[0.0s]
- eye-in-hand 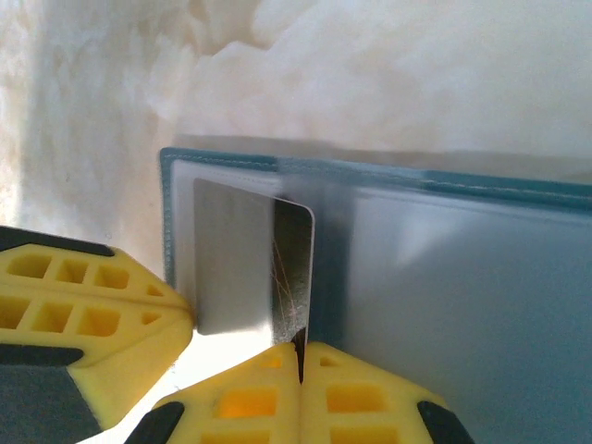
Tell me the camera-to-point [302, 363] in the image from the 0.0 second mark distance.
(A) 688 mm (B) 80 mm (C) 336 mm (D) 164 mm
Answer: (B) 80 mm
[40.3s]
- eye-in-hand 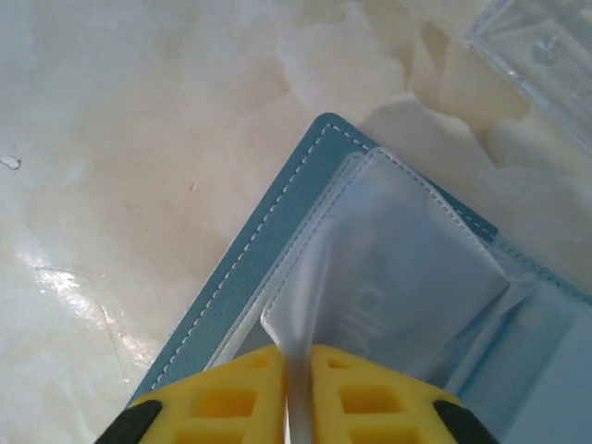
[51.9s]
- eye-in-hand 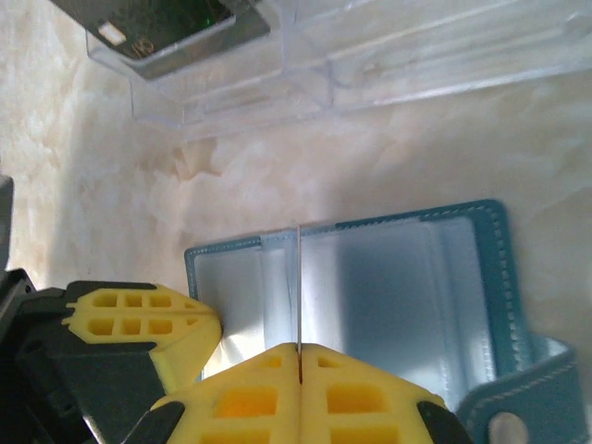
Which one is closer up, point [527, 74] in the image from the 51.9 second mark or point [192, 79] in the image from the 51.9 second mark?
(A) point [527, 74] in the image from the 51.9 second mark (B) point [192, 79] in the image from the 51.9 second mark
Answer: (A) point [527, 74] in the image from the 51.9 second mark
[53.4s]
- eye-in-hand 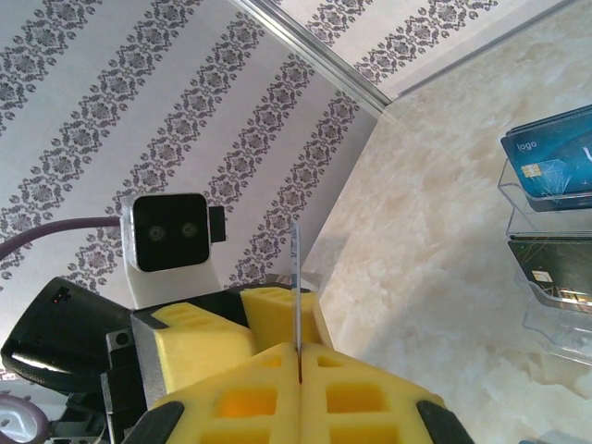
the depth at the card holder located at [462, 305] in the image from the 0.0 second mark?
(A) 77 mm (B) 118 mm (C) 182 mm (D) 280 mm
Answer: (A) 77 mm
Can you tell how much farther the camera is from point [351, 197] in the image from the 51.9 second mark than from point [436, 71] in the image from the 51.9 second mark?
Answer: 20 mm
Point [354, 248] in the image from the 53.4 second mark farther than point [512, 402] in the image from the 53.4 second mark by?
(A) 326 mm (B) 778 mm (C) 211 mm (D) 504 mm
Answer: (A) 326 mm
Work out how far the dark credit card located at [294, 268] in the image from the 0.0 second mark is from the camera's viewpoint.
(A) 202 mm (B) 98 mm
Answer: (B) 98 mm
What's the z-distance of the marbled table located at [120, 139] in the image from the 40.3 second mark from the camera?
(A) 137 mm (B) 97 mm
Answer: (B) 97 mm
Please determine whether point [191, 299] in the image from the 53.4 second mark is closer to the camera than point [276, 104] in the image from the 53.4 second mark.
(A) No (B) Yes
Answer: (B) Yes
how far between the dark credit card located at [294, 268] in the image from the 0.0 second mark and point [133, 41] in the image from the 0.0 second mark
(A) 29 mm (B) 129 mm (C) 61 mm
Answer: (B) 129 mm
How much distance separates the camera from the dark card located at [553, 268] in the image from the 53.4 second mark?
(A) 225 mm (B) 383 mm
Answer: (A) 225 mm
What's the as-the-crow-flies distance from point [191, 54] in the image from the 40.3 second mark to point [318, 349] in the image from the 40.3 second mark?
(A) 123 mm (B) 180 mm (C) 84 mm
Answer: (C) 84 mm
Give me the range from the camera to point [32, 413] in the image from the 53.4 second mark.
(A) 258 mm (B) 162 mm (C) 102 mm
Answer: (A) 258 mm
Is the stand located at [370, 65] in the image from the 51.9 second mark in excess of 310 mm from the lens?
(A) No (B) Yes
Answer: (A) No
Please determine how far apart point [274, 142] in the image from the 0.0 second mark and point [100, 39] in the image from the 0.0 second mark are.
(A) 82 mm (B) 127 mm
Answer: (B) 127 mm
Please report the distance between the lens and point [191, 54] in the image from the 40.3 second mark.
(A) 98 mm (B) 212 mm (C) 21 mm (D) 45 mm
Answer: (A) 98 mm
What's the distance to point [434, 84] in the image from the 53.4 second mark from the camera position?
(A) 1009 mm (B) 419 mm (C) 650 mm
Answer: (C) 650 mm
